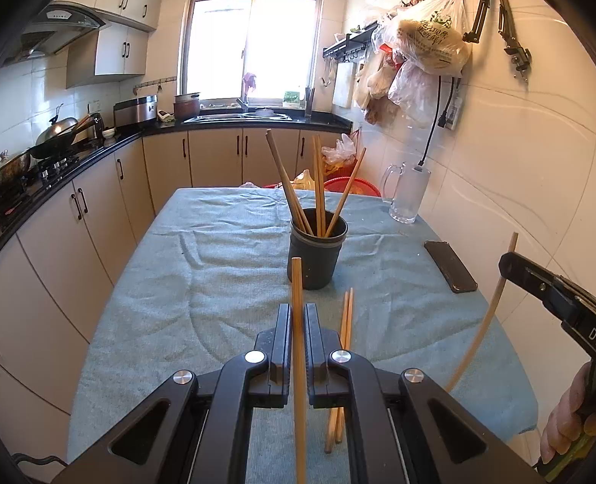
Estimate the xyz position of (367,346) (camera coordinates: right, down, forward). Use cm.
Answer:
(9.4, 14.0, 28.4)

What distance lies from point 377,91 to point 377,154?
1.106 ft

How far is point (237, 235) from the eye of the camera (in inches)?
17.70

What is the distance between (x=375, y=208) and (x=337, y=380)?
611mm

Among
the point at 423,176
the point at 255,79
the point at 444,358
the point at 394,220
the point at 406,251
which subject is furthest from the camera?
the point at 255,79

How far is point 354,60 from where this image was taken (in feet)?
3.89

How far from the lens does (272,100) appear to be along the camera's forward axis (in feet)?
5.84

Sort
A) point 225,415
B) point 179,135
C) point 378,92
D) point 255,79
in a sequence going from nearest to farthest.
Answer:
point 225,415, point 378,92, point 179,135, point 255,79

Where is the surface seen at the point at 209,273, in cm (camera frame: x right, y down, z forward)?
(-14.4, 5.1, 35.8)

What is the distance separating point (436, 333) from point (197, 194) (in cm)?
62.7

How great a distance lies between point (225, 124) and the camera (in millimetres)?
1306

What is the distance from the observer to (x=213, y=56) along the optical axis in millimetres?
1465

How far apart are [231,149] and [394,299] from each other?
1.40 m

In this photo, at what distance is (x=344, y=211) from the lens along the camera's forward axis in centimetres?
58.2

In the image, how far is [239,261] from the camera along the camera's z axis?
1.281 ft

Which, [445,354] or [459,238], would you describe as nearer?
[445,354]

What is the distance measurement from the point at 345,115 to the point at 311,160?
0.44 meters

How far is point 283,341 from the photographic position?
0.293 feet

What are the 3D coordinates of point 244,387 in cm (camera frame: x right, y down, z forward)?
(-1.7, 4.7, 6.3)

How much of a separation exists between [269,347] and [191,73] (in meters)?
2.30

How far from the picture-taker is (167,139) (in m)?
1.28

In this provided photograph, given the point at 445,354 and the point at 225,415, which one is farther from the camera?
the point at 445,354

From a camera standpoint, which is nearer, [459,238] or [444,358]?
[444,358]
